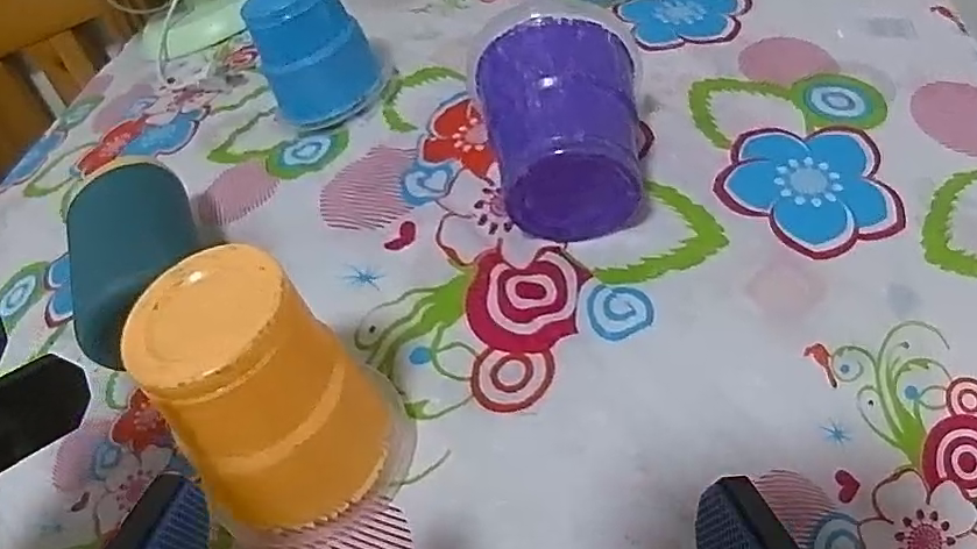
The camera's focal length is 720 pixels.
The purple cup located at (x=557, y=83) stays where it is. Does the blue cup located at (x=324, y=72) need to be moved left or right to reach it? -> right
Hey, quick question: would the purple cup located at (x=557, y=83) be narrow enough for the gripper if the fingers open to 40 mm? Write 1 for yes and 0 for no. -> 0
